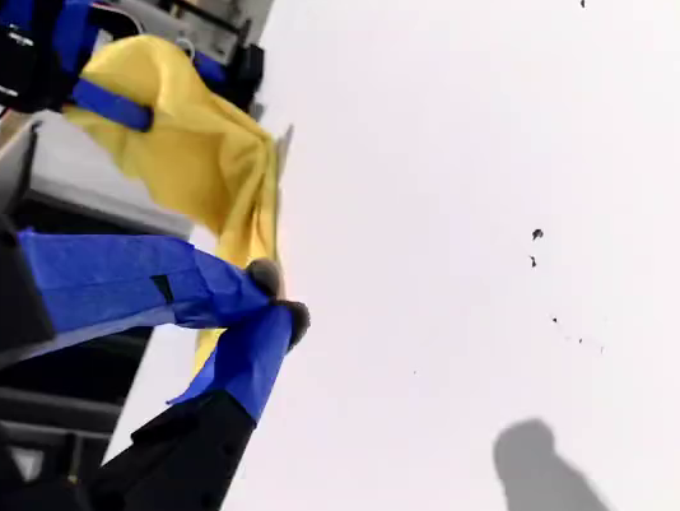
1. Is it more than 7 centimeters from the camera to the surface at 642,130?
Yes.
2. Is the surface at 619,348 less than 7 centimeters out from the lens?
No.
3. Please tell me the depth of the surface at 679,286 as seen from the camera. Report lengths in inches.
5.2
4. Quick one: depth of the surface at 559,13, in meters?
0.186
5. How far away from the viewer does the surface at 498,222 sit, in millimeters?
189
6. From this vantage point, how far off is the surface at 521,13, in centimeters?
20.4
